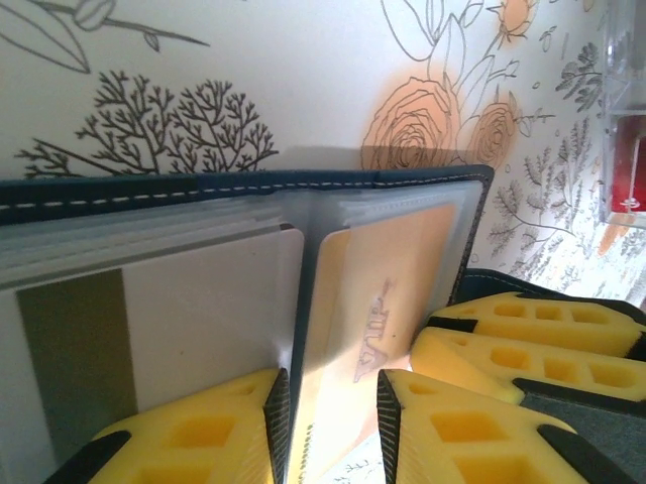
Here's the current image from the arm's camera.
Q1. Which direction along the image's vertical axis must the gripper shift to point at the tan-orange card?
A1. up

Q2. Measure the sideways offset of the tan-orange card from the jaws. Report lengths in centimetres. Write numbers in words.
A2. right: one centimetre

